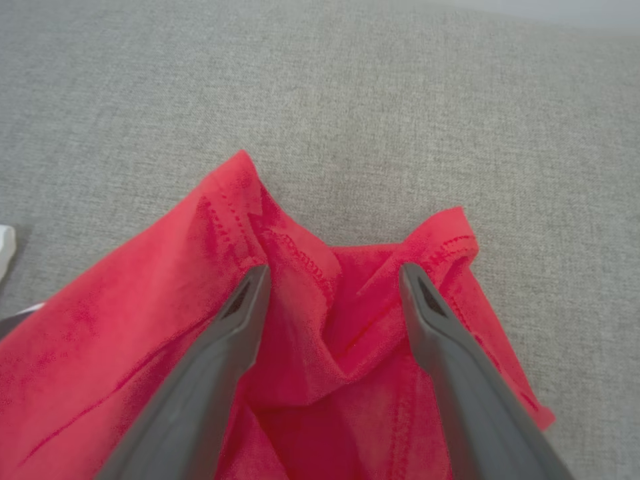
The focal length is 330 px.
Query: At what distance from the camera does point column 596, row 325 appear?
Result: 0.11 m
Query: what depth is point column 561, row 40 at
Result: 0.17 m
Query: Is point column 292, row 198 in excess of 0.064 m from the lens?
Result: yes
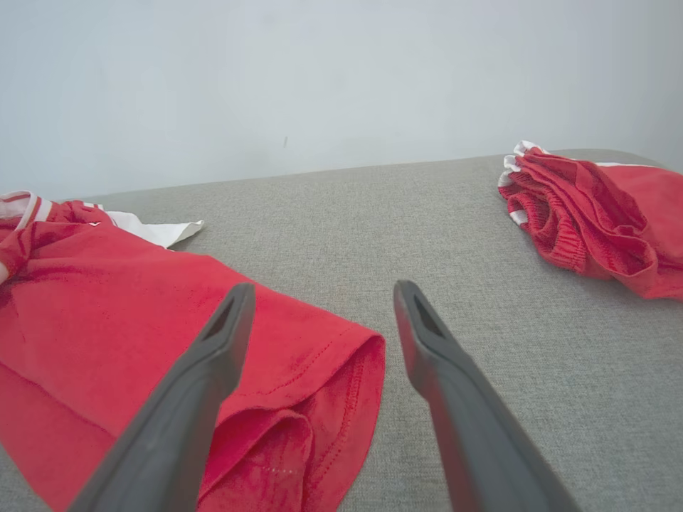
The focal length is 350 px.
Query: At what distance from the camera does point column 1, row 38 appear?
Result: 0.51 m
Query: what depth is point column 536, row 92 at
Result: 0.54 m
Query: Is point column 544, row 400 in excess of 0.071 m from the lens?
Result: yes
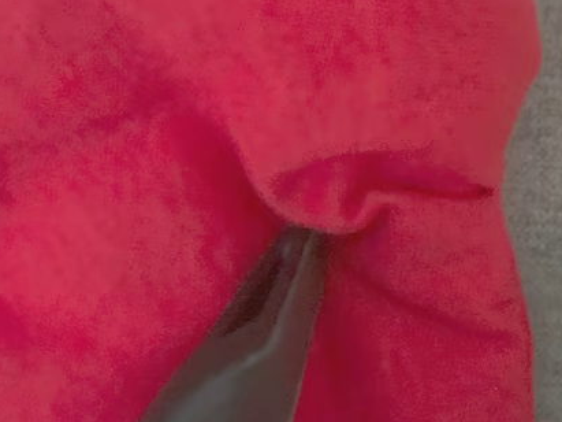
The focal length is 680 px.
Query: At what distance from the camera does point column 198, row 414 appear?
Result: 0.08 m
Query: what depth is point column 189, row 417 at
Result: 0.08 m
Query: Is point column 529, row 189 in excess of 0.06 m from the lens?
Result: yes
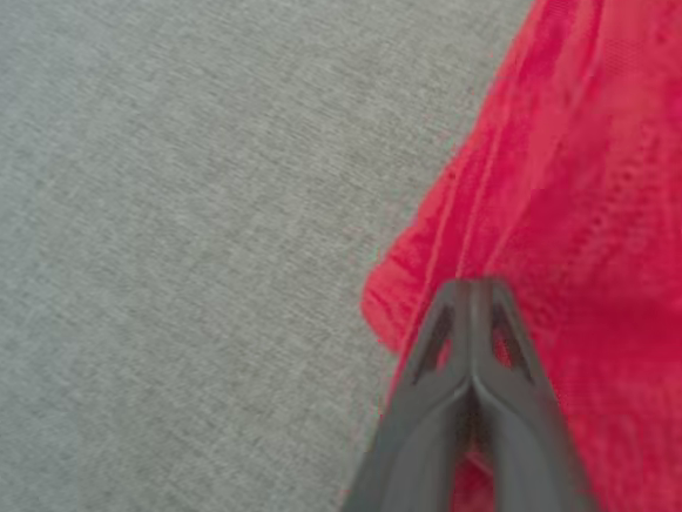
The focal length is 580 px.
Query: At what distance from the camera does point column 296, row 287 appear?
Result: 0.14 m
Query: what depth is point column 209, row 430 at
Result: 0.14 m
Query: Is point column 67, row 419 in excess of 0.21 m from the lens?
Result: no
